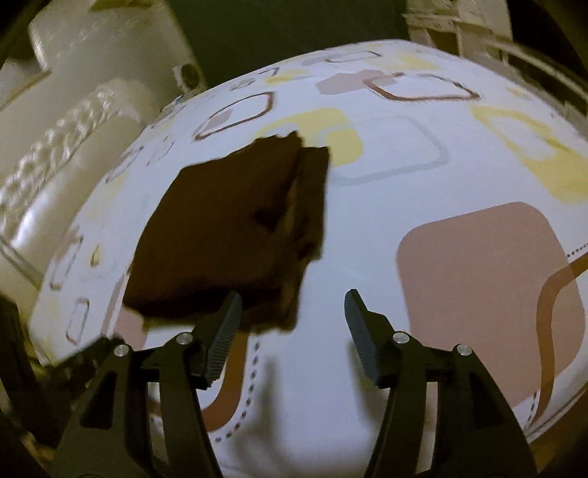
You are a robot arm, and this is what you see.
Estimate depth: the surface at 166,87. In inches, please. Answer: About 68.3 inches from the camera.
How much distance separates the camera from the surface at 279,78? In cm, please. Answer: Approximately 71.3 centimetres.
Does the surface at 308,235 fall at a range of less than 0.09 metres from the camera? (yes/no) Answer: no
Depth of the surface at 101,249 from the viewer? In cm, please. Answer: The depth is 35.9 centimetres.
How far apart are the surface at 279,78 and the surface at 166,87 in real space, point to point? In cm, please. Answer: I'd say 192.3 centimetres.
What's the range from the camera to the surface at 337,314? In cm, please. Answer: About 15.1 centimetres from the camera.
